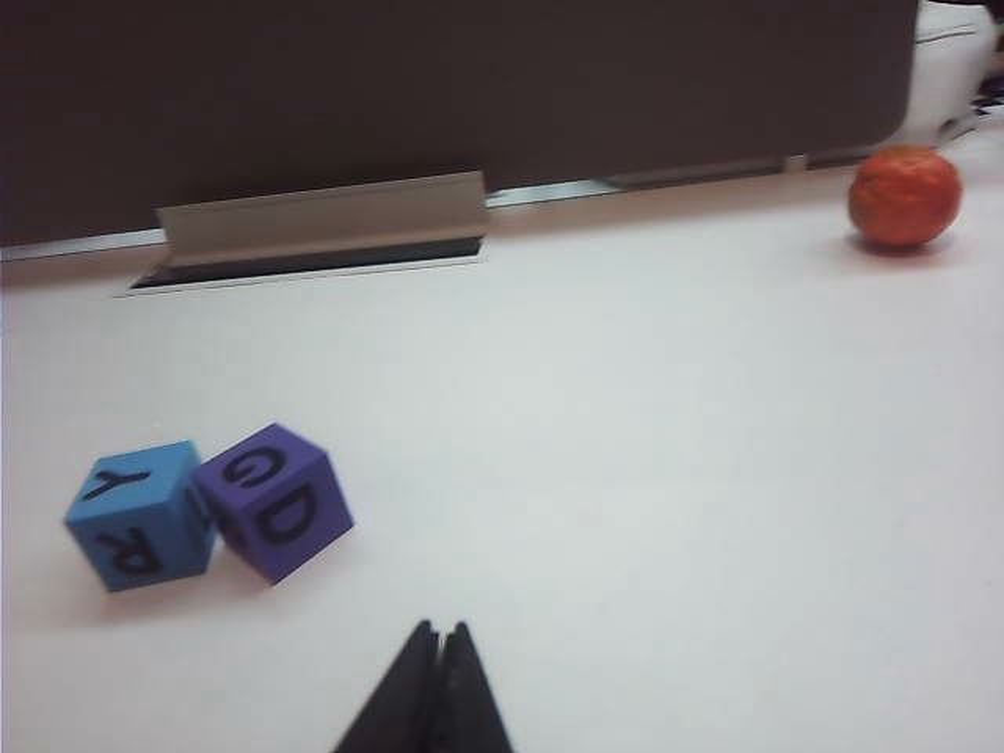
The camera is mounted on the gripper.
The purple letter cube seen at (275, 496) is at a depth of 34 centimetres.
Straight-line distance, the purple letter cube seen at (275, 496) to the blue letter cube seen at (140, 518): 7 centimetres.
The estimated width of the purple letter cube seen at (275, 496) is 6 centimetres.
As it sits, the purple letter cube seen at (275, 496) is 5 centimetres tall.
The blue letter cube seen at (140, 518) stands 5 centimetres high.
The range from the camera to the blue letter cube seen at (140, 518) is 34 centimetres.
